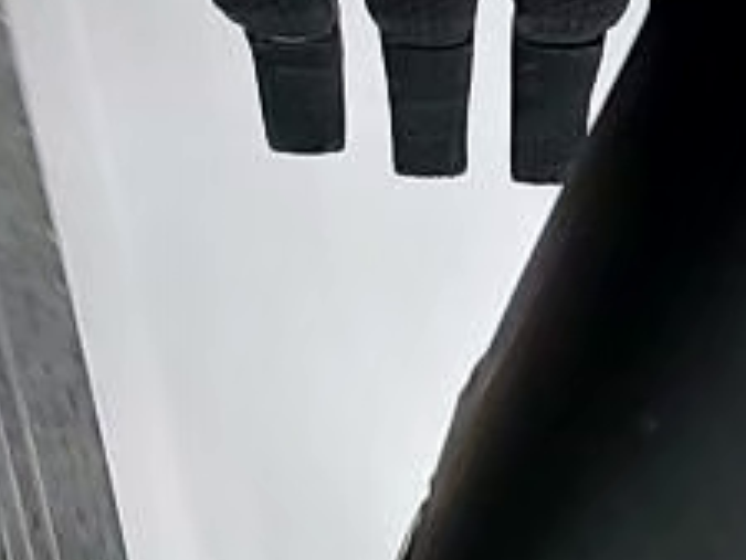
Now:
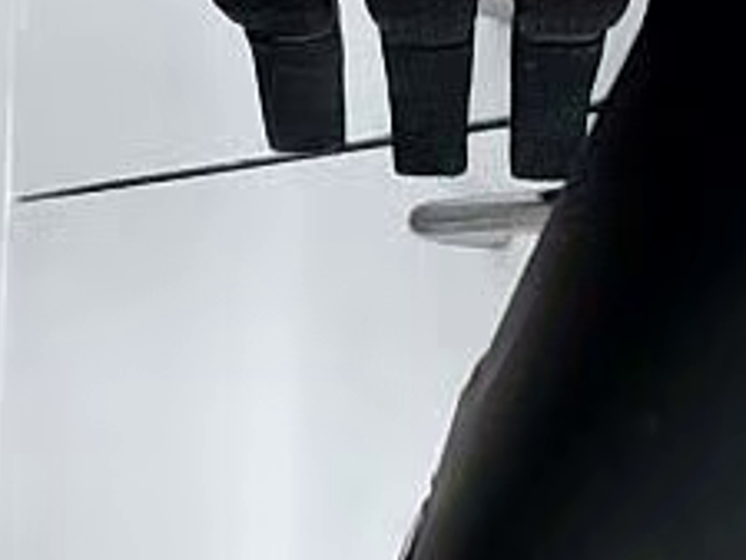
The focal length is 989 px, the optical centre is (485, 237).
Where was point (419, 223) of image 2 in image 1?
out of view
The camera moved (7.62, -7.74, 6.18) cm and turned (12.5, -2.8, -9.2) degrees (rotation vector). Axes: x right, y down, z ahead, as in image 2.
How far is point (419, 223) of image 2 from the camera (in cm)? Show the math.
In image 1: out of view, so can't triangulate
Depth by eye: about 27.1 cm
